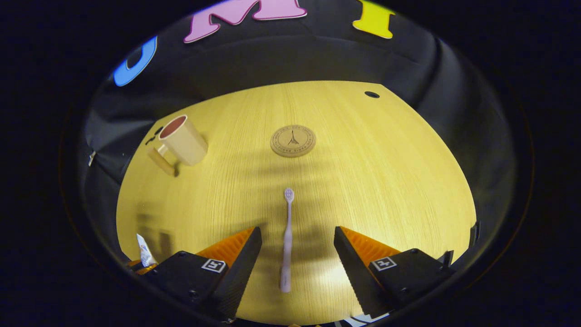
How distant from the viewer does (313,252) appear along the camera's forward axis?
16.4 centimetres

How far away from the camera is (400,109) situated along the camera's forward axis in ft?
1.12

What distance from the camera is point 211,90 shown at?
0.42 metres

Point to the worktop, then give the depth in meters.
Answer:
(363,182), 0.219 meters

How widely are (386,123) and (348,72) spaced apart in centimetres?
29.4

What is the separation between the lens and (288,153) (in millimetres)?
263

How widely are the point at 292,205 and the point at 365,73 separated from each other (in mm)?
591

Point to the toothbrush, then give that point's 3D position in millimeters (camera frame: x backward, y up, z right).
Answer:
(287, 245), at (-171, -119, -6)

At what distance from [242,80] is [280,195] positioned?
472 mm

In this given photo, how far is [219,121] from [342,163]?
1.084ft

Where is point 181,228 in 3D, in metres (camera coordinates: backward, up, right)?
(-0.189, -0.128, -0.202)

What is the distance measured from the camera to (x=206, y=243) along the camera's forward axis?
17.5cm

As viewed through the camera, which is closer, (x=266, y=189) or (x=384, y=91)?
(x=266, y=189)

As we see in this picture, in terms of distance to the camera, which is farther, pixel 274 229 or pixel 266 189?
pixel 266 189

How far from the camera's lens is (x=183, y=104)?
436mm

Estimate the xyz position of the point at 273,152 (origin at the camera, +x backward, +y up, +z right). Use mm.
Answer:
(-271, 32, -33)

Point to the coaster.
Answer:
(293, 141)

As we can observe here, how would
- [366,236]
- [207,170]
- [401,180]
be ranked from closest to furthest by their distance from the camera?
[366,236] → [401,180] → [207,170]

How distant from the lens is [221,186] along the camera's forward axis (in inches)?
9.27

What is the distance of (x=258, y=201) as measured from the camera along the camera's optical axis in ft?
0.71
